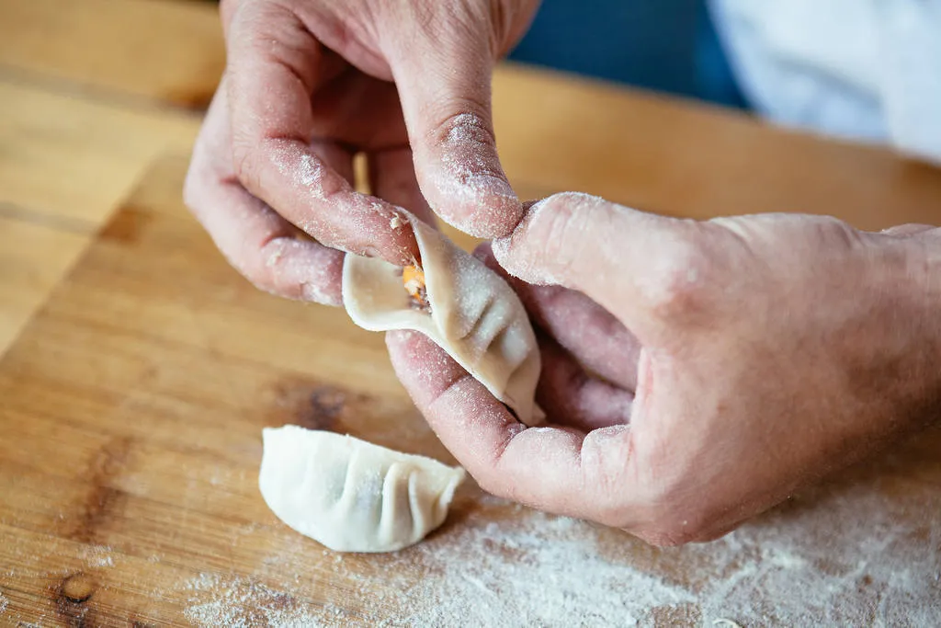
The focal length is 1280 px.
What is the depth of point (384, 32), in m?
0.395
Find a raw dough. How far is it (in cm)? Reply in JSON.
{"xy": [454, 315], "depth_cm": 38.9}
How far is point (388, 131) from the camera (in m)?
0.463
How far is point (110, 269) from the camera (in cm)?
46.0
